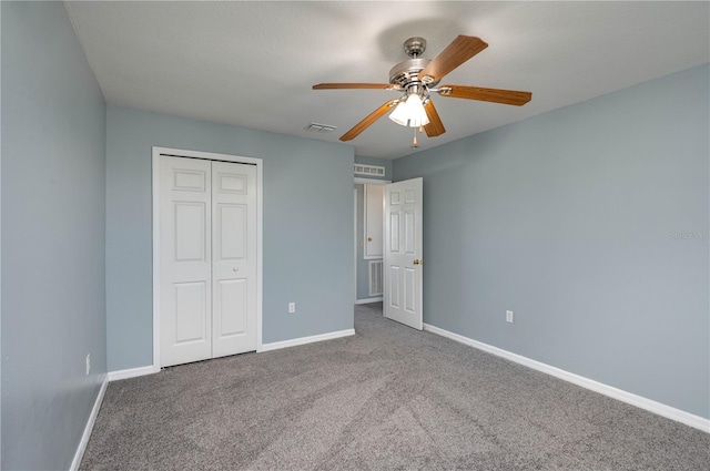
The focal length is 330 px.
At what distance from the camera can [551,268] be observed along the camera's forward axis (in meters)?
3.11

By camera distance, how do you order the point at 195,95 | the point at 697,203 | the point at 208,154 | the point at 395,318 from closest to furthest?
1. the point at 697,203
2. the point at 195,95
3. the point at 208,154
4. the point at 395,318

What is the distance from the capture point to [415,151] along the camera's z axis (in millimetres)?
4691

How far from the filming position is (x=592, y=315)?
2.80m

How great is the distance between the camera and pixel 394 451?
200 centimetres

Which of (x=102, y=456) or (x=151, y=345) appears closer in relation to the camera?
(x=102, y=456)

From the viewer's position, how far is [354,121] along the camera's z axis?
11.0 feet

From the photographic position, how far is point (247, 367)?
3240 millimetres

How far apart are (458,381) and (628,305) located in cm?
146

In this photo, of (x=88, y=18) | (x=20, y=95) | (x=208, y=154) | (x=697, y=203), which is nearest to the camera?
(x=20, y=95)

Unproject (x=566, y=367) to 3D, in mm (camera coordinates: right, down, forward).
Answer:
(1883, 1176, 2979)

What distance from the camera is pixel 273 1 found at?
165 cm

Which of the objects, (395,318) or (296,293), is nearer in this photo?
(296,293)

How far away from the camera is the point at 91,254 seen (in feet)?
7.69

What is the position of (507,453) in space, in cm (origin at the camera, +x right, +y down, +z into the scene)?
(91, 130, 199)

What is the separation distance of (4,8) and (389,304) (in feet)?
15.1

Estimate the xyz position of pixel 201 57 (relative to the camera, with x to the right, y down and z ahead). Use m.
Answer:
(-0.99, -1.15, 2.15)

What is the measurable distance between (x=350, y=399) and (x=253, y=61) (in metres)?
2.54

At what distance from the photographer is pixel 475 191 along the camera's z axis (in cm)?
387

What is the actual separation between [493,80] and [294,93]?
4.99 feet

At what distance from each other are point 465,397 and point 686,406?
1450 millimetres

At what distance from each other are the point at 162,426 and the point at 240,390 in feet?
2.03
